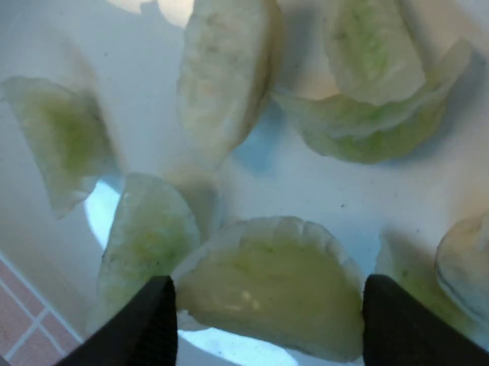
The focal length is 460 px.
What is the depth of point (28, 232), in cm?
19.2
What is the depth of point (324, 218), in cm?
16.8
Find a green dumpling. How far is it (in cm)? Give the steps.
Location: (269, 284)
Opposite edges: (261, 340), (287, 216)
Apparent size = √((287 − 261)² + (340 − 216)²) = 127 px
True size ≈ 3.3 cm
Distance from the camera = focal length × true size ÷ apparent size = 460 × 3.3 ÷ 127 = 12.0 cm
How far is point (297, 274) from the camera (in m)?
0.113
